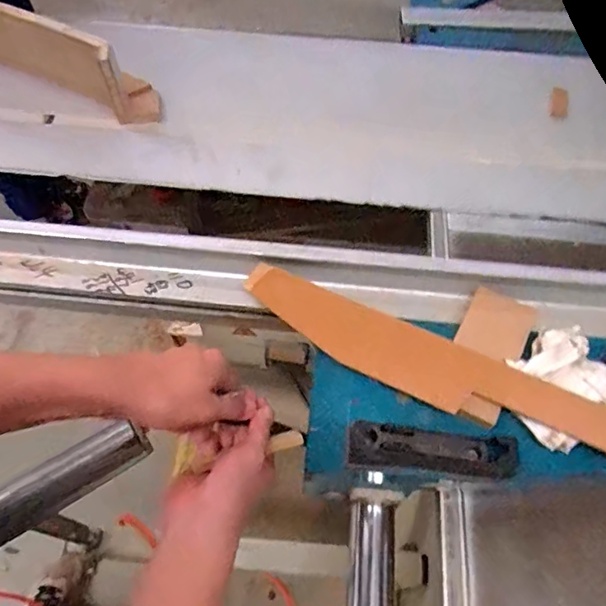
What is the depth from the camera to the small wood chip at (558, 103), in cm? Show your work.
Edge pixels: (560, 87), (557, 119)
True size across the view ≈ 4.9 cm
Size in pixels = √((560 - 557)² + (119 - 87)²) = 32 px
Focal length ≈ 510 px
Depth = focal length · true size / size in pixels = 510 · 4.9 / 32 = 78.1 cm
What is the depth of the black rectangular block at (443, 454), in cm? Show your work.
Edge pixels: (347, 443), (518, 461)
True size across the view ≈ 14.5 cm
Size in pixels = √((518 - 347)² + (461 - 443)²) = 172 px
Depth = focal length · true size / size in pixels = 510 · 14.5 / 172 = 43.0 cm
